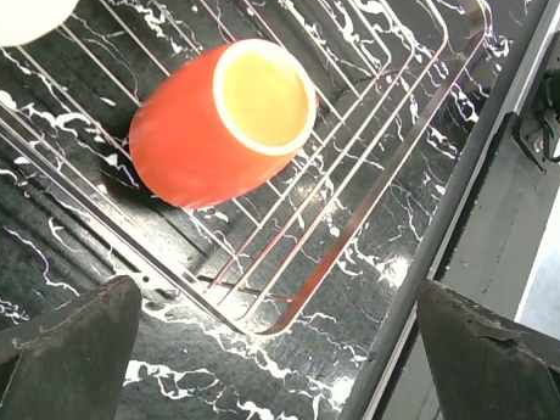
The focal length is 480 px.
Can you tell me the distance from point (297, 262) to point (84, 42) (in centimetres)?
22.0

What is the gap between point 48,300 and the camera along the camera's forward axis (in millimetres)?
289

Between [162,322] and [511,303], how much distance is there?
391 mm

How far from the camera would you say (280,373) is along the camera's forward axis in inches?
14.35

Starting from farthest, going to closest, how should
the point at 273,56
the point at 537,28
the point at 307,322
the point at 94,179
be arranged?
1. the point at 537,28
2. the point at 307,322
3. the point at 94,179
4. the point at 273,56

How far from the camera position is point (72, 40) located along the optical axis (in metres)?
0.315

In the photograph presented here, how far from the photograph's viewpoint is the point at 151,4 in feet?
1.135

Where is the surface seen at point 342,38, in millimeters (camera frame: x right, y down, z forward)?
(57, -156, 436)

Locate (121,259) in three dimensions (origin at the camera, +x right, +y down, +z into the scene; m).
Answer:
(-0.105, 0.033, 0.314)

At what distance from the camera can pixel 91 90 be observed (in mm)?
318

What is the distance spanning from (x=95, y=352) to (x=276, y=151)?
0.141 m

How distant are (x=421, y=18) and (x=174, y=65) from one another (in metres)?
0.284

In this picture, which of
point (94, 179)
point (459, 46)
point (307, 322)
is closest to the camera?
point (94, 179)

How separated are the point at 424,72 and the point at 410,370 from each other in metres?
0.297

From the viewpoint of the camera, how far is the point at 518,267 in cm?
53.0

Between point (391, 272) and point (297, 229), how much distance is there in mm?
109

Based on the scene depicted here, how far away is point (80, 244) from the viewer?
0.302m

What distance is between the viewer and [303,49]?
41.3 centimetres

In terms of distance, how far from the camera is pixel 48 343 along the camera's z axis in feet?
0.300

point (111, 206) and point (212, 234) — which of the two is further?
point (212, 234)

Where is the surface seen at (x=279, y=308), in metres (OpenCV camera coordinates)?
(0.000, 0.078, 0.371)

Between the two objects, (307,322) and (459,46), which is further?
(459,46)

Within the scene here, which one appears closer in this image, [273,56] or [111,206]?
[273,56]
